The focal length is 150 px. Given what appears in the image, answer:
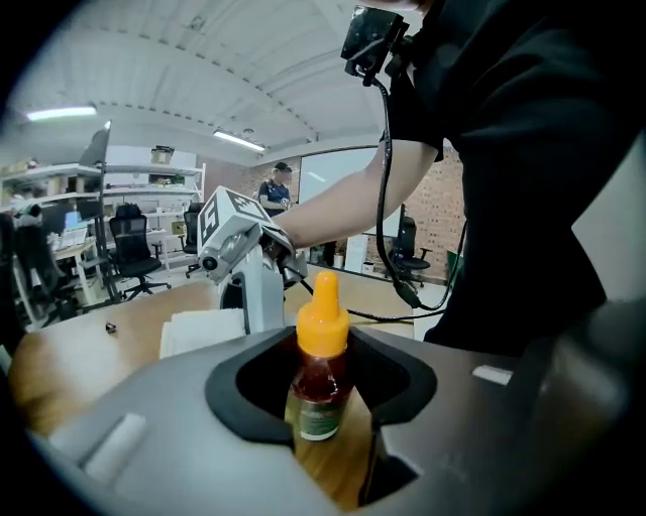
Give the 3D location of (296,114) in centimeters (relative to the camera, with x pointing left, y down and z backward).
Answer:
(50.2, -261.1, -222.3)

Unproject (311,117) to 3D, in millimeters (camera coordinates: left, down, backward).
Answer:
(226, -2620, -2326)

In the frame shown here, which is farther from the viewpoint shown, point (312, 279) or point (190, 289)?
point (312, 279)

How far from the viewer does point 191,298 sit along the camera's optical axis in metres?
0.309

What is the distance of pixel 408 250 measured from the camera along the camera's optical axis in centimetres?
235.2

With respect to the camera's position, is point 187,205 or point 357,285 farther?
point 187,205

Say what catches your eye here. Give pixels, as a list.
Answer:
- orange-capped sauce bottle (321, 379)

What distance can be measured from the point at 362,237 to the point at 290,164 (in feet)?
8.500

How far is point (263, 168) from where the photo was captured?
3806 millimetres

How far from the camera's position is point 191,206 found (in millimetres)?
1975

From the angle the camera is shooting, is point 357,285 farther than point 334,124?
No

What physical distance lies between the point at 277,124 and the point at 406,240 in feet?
11.151

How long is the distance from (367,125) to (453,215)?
2342 mm

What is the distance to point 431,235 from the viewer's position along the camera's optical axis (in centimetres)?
232.3

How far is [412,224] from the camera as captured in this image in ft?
7.569

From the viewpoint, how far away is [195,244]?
2022 millimetres

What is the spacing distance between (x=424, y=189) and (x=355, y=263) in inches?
70.64

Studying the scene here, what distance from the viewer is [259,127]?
257.6cm
